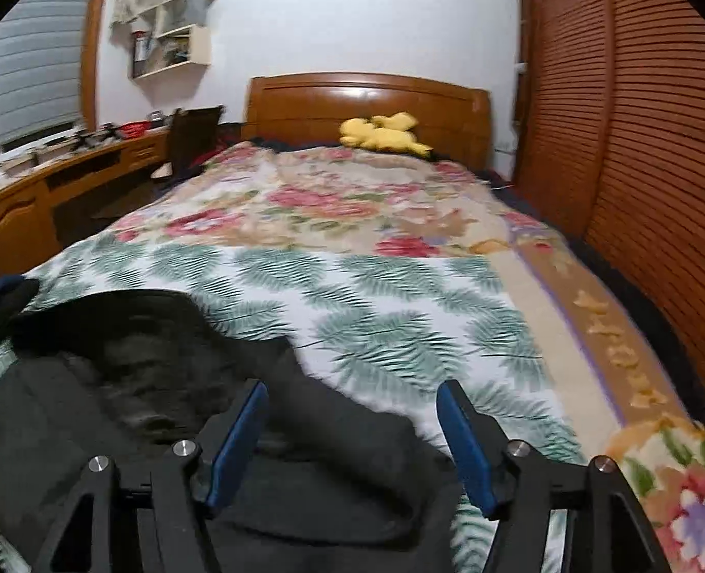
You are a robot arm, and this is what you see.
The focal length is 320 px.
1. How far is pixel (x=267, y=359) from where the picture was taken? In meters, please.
0.311 m or so.
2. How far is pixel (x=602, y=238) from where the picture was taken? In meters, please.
0.627 m or so.
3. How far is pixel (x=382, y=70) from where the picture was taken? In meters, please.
1.455 m or so.
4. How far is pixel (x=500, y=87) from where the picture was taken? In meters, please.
1.378 m or so.
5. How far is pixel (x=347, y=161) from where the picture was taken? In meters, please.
1.304 m or so.
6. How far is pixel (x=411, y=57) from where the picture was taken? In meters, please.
1.395 m or so.
